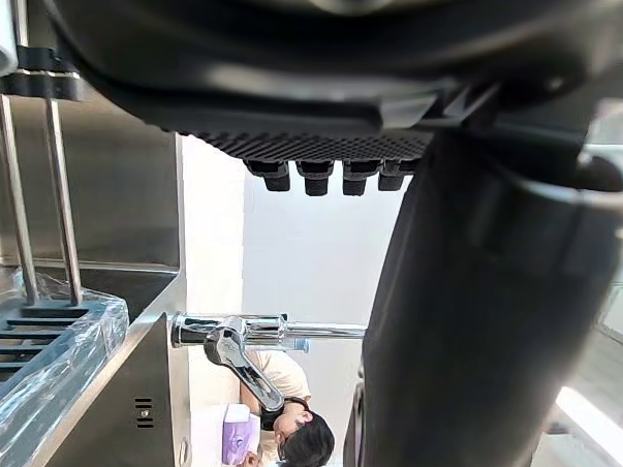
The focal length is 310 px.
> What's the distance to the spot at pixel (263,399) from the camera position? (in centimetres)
The spot at pixel (263,399) appears at a camera distance of 37.5 cm.
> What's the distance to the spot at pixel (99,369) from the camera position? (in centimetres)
The spot at pixel (99,369) appears at a camera distance of 23.8 cm.
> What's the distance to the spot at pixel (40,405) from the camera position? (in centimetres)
The spot at pixel (40,405) appears at a camera distance of 18.5 cm.
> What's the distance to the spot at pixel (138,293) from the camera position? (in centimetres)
The spot at pixel (138,293) appears at a camera distance of 36.6 cm.
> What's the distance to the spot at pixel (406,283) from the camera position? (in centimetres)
The spot at pixel (406,283) appears at a camera distance of 5.7 cm.
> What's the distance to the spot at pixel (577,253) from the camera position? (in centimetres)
The spot at pixel (577,253) appears at a camera distance of 4.1 cm.
